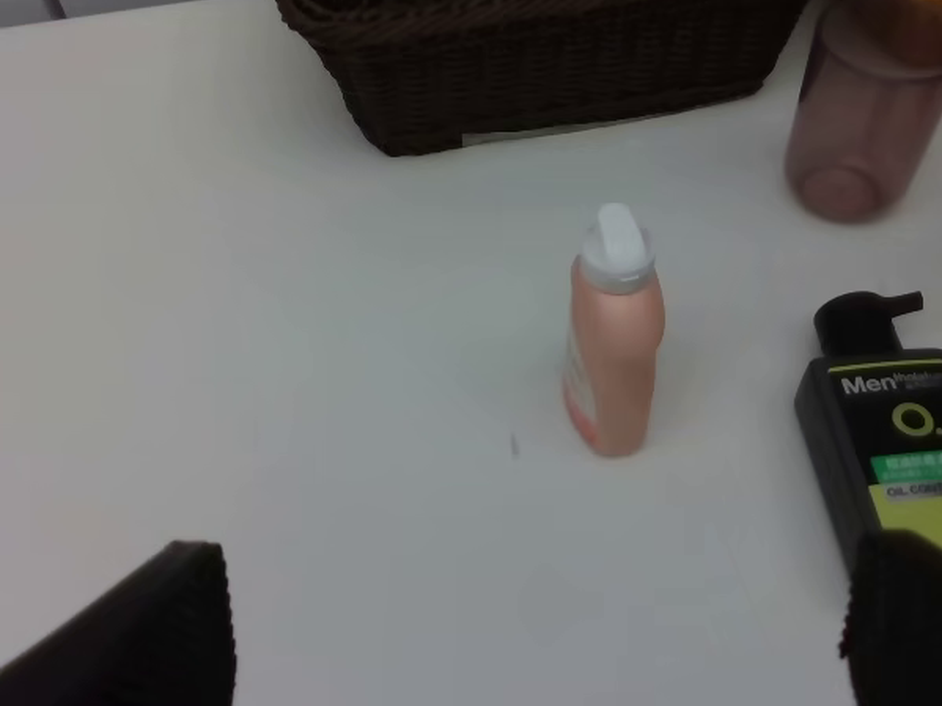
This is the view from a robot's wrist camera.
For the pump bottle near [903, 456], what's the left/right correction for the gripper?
Right by 5.9 inches
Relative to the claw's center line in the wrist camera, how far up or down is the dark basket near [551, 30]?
Up by 1.1 inches
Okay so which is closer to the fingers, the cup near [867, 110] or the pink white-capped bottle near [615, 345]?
The pink white-capped bottle
